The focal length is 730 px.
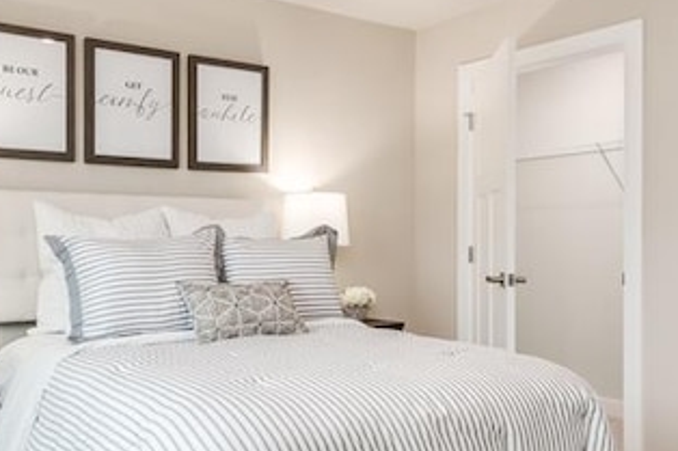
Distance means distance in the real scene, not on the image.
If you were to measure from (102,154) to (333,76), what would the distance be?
1.56 metres

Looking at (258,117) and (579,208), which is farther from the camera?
(579,208)

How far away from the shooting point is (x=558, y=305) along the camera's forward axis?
16.8 feet

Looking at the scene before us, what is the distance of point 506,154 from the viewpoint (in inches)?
144

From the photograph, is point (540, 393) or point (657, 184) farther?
point (657, 184)

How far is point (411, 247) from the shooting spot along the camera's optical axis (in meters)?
4.79

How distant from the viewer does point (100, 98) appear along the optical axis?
3440mm

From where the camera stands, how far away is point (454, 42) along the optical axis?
15.0 ft

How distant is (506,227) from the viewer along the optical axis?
366 centimetres

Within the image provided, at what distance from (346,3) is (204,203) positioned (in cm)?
150

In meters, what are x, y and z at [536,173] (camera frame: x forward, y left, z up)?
(5.26, -1.37, 0.36)

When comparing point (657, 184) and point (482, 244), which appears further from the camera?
point (482, 244)

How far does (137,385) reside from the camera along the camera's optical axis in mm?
1931

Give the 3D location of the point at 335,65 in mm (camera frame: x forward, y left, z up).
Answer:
(4413, 31, 951)

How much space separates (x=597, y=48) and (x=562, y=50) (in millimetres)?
189

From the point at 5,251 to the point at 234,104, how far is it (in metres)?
1.46

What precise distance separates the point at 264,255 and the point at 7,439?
1.27 meters

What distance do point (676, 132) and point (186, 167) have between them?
2351 mm

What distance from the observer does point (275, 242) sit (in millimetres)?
3266

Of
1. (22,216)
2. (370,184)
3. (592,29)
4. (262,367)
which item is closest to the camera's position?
(262,367)

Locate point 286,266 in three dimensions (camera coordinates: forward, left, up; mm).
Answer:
(3172, 237, -182)

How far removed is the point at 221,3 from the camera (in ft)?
12.8

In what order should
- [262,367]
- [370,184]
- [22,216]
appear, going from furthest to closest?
[370,184], [22,216], [262,367]
